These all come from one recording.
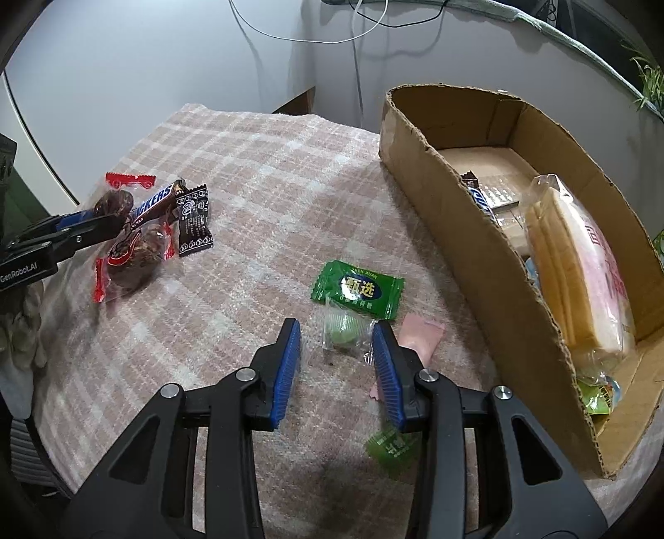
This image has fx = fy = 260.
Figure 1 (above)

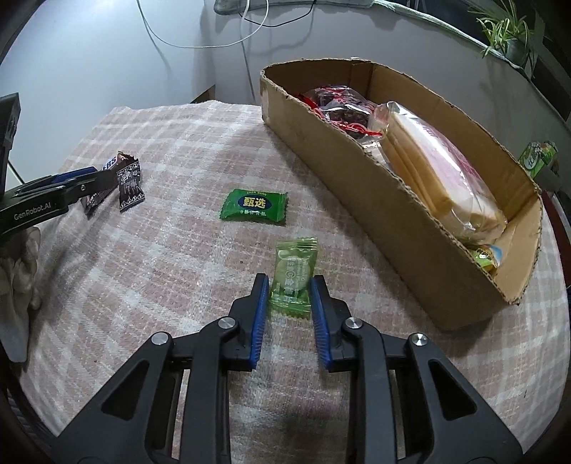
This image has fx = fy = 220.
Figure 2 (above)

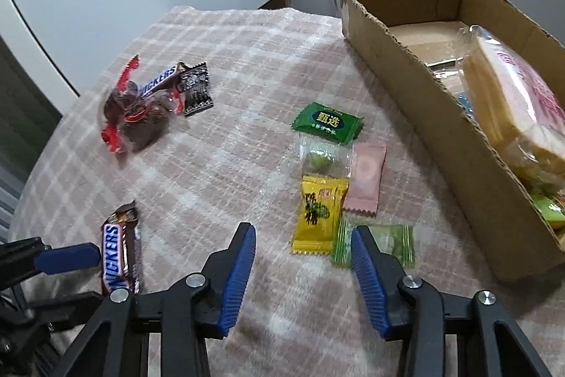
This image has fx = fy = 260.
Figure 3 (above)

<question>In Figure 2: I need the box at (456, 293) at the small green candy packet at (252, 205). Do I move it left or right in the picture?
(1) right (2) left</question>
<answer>2</answer>
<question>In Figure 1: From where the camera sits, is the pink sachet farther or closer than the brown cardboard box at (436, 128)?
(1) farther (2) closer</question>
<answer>2</answer>
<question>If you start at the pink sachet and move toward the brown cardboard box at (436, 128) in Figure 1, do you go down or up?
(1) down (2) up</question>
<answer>2</answer>
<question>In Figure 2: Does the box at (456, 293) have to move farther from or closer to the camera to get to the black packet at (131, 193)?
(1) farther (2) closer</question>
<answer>1</answer>
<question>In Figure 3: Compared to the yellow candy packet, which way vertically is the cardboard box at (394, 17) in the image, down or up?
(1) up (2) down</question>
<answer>1</answer>
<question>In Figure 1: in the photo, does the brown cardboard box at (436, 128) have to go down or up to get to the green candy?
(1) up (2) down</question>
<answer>2</answer>
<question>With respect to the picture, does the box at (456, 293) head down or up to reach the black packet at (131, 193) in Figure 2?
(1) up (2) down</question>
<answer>1</answer>
